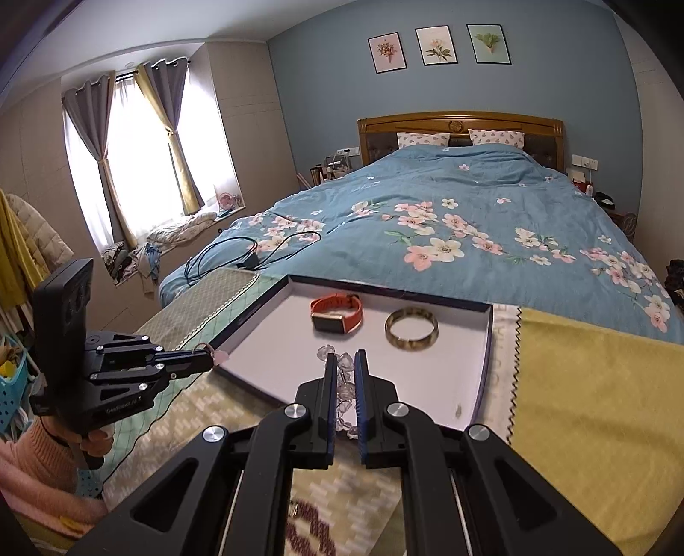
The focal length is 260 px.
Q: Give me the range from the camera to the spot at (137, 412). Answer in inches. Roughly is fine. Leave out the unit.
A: 5
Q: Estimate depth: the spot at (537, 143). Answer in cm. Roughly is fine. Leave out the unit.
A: 130
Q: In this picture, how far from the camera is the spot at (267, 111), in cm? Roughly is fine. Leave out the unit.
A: 223
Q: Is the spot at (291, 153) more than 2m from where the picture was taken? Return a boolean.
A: True
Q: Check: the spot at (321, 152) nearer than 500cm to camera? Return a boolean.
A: True
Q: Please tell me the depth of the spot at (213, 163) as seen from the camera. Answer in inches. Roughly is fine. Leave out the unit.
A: 87
